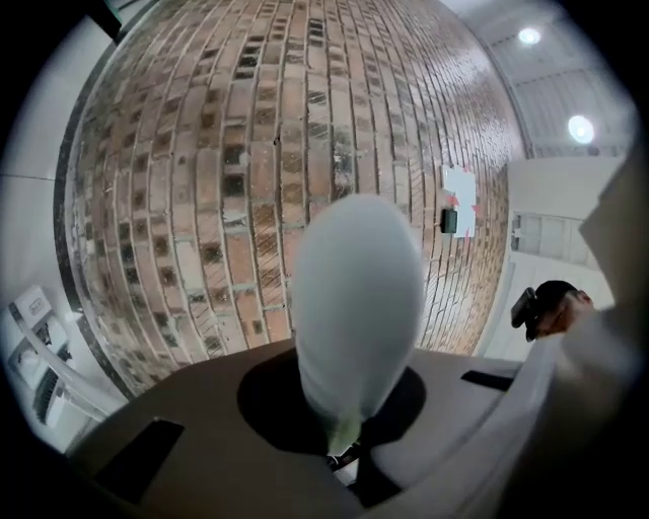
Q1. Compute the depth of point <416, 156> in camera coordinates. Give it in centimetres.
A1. Roughly 37.8 cm from the viewpoint.

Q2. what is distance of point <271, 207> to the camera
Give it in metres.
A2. Maybe 0.296 m.

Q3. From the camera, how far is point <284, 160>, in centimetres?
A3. Maybe 28.4 cm.

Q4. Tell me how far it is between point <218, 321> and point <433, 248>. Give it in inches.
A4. About 26.3 in, straight-line.

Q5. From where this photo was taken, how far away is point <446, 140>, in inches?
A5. I'd say 16.1 in.

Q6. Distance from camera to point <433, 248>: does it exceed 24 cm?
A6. yep

